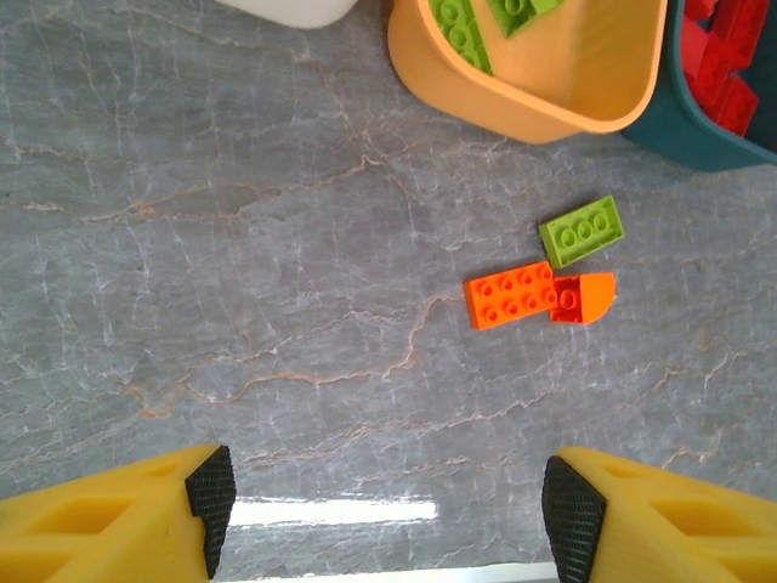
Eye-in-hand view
Query: Would the long green brick at (586,230) get closer to the centre if the camera's view shifted left?
(A) no (B) yes
Result: (A) no
Query: Should someone push the long green brick at (586,230) rightward, as the camera sees it, to bring it within the gripper's reach?
(A) yes (B) no
Result: (B) no
